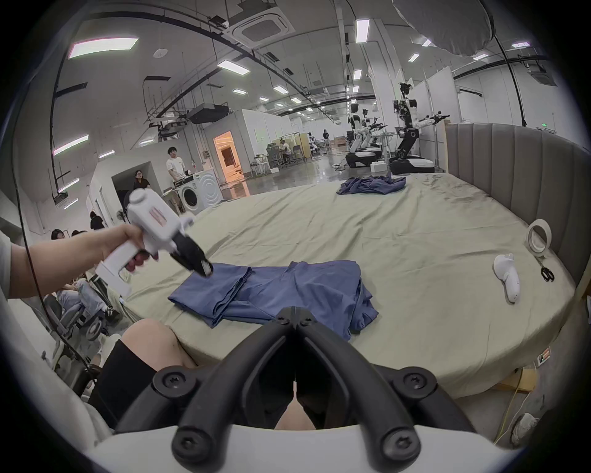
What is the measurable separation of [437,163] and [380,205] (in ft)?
10.939

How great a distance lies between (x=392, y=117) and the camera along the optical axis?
426.6 cm

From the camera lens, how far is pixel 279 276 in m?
0.392

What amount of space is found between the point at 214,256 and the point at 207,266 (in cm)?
24.1

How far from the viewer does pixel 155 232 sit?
0.256 metres

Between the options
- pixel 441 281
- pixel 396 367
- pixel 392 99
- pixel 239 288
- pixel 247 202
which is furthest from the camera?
pixel 392 99

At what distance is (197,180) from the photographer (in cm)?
266.6

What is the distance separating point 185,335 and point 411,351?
1.404ft

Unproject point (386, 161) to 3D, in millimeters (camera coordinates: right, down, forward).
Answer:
(1944, -1602, 3204)

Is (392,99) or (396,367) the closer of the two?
(396,367)

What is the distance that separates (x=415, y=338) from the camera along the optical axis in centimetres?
20.0

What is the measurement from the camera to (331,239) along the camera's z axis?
0.504 metres

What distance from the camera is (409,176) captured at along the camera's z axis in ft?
2.989

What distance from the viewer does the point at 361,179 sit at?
0.849 m

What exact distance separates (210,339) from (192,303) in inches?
4.33

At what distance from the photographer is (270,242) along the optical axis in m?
0.576

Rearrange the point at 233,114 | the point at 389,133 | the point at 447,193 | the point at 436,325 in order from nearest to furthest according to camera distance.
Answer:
1. the point at 436,325
2. the point at 447,193
3. the point at 389,133
4. the point at 233,114

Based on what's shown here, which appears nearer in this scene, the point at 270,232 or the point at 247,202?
the point at 270,232

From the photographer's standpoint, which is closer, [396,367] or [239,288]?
[396,367]

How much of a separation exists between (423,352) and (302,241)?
0.426 metres

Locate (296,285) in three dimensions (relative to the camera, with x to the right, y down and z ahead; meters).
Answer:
(0.002, 0.096, 0.336)

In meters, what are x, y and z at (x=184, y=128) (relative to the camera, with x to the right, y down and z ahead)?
(-5.128, -5.008, 6.033)

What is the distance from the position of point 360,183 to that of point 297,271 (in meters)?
0.657
